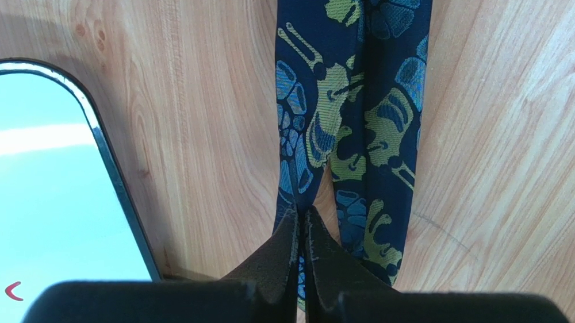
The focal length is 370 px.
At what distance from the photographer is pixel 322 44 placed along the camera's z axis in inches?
4.60

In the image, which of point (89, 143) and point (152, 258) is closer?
point (89, 143)

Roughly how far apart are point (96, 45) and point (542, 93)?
188 mm

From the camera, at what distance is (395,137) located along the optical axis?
5.59 inches

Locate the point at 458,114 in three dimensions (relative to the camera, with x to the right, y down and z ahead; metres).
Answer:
(0.066, -0.018, 0.140)

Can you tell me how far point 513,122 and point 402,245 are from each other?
7.1 cm

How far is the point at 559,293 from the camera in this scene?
0.553 feet

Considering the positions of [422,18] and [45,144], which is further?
[45,144]

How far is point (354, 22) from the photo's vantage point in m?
0.110

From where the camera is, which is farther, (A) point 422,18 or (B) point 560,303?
(B) point 560,303

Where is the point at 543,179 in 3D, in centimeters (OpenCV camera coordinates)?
(10.2, 0.7, 14.3)

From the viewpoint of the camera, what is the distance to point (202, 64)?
0.165m

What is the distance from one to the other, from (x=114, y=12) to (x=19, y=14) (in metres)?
0.054

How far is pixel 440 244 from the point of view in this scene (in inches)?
6.90

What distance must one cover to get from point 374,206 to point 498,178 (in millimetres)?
52

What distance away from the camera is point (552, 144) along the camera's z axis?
13.4 cm

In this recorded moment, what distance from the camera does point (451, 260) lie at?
178 millimetres
